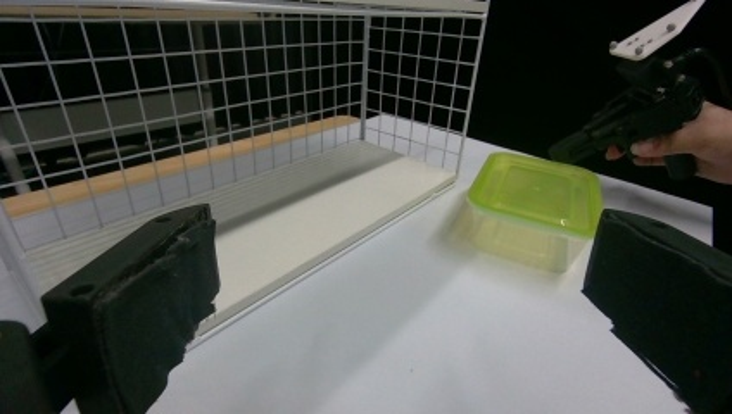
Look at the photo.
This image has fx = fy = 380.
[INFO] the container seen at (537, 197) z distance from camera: 32.8 cm
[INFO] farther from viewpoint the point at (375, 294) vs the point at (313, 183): the point at (313, 183)
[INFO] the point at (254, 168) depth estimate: 42.4 cm
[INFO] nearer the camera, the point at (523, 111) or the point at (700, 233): the point at (700, 233)
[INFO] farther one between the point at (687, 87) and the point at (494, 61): the point at (494, 61)
